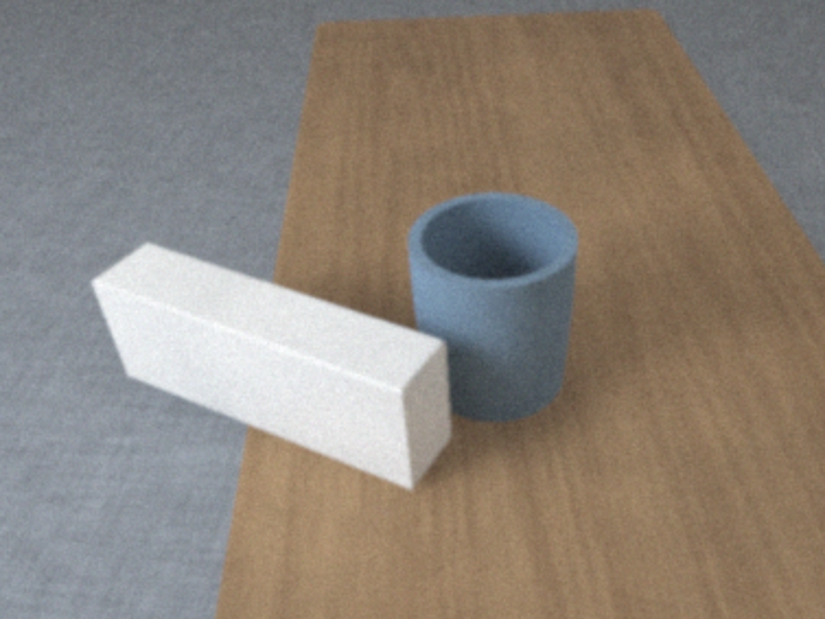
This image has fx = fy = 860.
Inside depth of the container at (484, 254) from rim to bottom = 2.3 inches
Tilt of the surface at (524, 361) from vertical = 2°
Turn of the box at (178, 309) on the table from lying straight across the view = 31°
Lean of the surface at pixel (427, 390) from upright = 0°
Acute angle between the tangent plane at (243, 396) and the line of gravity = 0°
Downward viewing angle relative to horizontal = 38°
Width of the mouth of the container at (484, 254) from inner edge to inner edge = 2.0 inches
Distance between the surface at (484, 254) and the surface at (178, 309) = 4.4 inches
